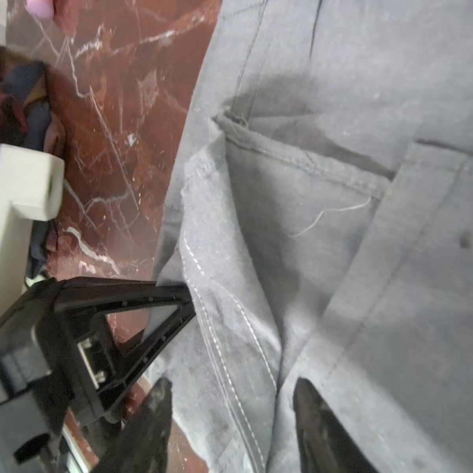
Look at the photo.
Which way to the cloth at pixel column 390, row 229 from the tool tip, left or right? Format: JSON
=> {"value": "right"}
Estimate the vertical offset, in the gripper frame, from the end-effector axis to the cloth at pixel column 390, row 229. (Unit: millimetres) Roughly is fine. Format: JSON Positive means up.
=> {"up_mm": 41}
